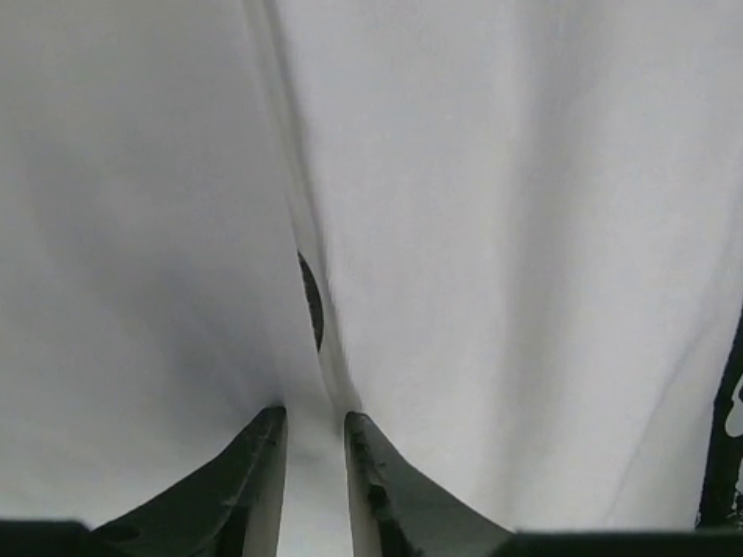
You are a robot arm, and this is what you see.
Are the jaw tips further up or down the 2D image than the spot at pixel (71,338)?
down

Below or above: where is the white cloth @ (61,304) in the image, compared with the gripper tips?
above

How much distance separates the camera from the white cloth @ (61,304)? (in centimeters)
13 centimetres

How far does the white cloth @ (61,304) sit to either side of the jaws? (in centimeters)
5 centimetres left

